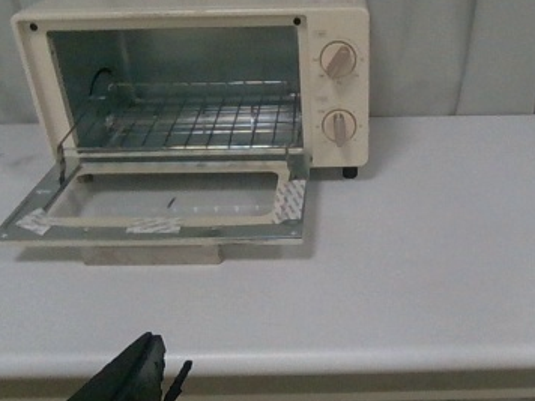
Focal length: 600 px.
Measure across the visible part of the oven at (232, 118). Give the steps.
True size ~ 35.7 cm
Opposite edges: (39, 118), (367, 118)
Size in pixels = 367 - 39 = 328 px
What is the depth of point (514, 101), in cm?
78.9
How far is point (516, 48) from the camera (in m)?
0.759
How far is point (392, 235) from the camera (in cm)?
60.6
